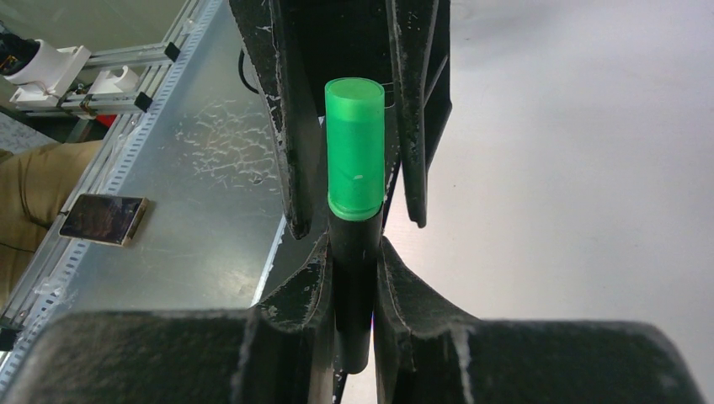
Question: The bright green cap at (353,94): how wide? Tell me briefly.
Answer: Around 1.4 cm across.

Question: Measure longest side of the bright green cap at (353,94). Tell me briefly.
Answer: It comes to about 3.7 cm.

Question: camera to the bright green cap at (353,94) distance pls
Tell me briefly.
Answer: Somewhere near 8.6 cm.

